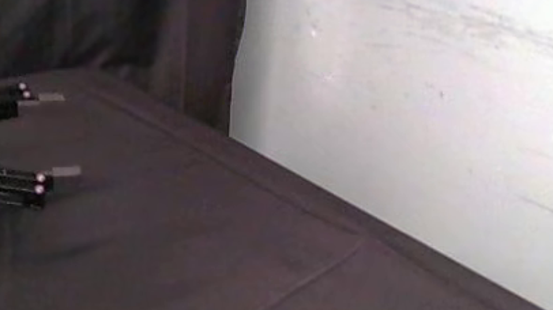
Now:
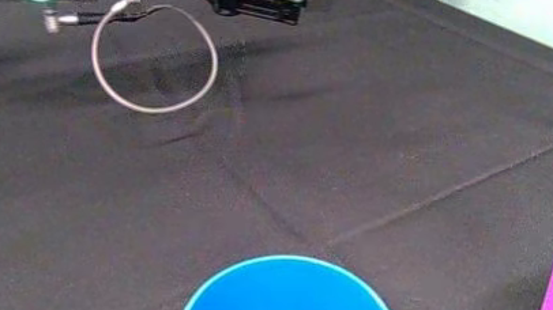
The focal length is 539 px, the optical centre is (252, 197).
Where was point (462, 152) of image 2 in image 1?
[213, 305]
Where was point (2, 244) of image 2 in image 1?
out of view
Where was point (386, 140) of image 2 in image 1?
[146, 298]
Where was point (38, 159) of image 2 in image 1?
out of view
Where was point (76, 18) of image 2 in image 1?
out of view
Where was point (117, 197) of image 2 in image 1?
out of view
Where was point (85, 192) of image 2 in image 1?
out of view
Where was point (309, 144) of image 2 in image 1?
out of view
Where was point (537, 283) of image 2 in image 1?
out of view
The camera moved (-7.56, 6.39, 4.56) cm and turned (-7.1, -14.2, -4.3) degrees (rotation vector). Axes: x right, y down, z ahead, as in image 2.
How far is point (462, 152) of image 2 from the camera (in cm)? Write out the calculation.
Match in image 1: (213, 305)
Lens distortion: small
With the camera's turn undone = (213, 305) rotated by (7.1, 14.2, 4.3) degrees = (342, 239)
Parallax in x = 342 − 462 = -120 px
Pixels from centre = 342 − 252 = 90 px
Depth = (focal length × move right − pixels from centre × move ahead) / parallax = (539 × (-7.56) − 90 × 4.56) / (-120) = (-4074.84 − 410.4) / (-120) = -4485.24 / (-120) = 37.4 cm
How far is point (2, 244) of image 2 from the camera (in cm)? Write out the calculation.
Match in image 1: out of view, so can't triangulate
Depth ≈ 30.5 cm
